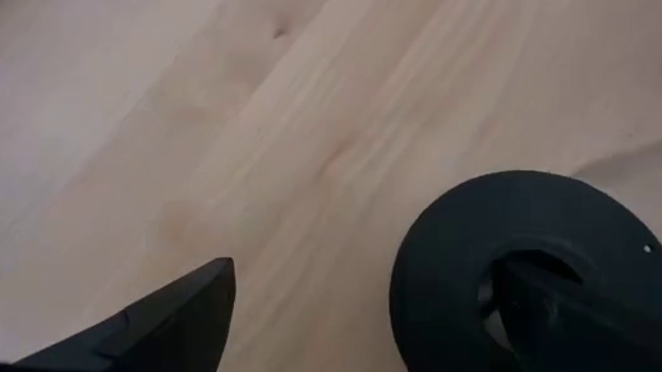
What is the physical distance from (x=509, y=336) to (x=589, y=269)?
0.084ft

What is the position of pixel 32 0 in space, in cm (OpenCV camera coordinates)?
(-15.4, -9.6, 21.5)

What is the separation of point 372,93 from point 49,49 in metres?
0.160

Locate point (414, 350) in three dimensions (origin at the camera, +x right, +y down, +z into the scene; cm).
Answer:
(2.1, 4.1, 10.1)

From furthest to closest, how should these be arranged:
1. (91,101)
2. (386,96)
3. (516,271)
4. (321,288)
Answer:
(91,101)
(386,96)
(321,288)
(516,271)

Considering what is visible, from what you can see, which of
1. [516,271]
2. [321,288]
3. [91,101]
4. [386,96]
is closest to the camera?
[516,271]

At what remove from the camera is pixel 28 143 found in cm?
18.3

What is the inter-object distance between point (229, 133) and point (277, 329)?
0.080 m

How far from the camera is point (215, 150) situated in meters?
0.168

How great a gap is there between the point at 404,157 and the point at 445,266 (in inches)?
2.30

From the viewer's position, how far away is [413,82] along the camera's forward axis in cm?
16.5

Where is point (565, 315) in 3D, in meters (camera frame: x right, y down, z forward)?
(0.045, 0.025, 0.078)

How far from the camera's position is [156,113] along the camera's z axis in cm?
17.9

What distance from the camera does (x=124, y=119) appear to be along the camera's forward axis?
180 millimetres

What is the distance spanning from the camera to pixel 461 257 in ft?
0.344

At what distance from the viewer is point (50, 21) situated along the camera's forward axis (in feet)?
0.683

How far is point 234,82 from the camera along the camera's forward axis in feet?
0.584

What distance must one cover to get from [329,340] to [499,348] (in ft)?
0.190

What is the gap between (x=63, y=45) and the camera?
0.659ft

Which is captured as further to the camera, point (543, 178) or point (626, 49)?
point (626, 49)

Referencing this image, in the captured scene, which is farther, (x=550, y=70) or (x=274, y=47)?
(x=274, y=47)

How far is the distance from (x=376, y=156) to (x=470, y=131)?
0.036 metres

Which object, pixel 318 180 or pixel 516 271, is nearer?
pixel 516 271
